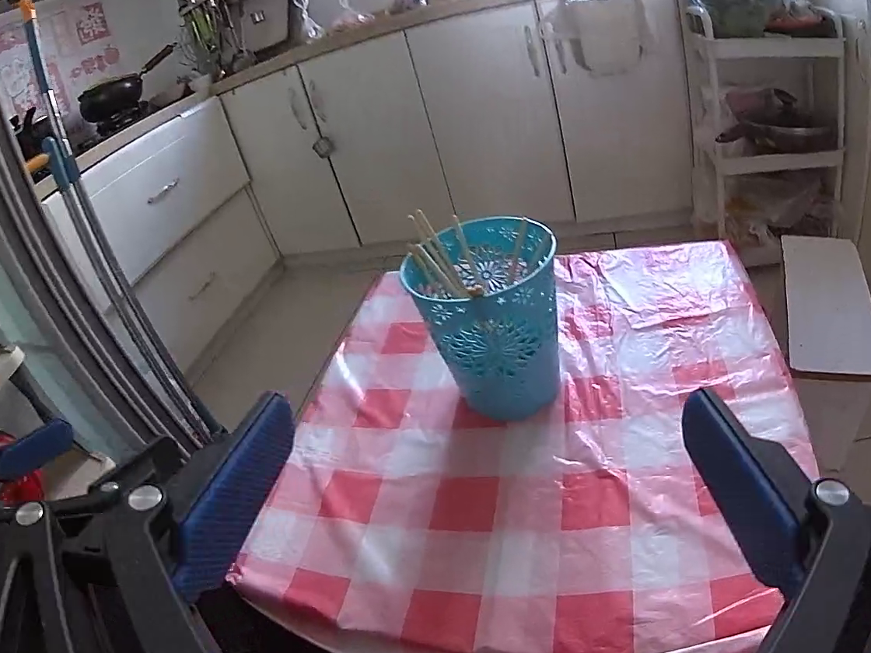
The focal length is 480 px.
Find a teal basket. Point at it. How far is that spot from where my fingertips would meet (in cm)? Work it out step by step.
Where the fingertips would meet: pixel (492, 394), depth ≈ 12.9 cm
Teal basket: pixel (495, 340), depth ≈ 37.6 cm
Forward = object depth - fingertip depth = 37.6 - 12.9 = 24.7 cm
Right of the fingertips ≈ 0.5 cm
Down from the fingertips ≈ 2.5 cm
Distance = sqrt(forward^2 + right^2 + down^2) = sqrt(24.7^2 + 0.5^2 + 2.5^2) = 24.8 cm
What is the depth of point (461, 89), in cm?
127.2
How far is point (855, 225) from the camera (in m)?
0.923
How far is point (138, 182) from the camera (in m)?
1.048
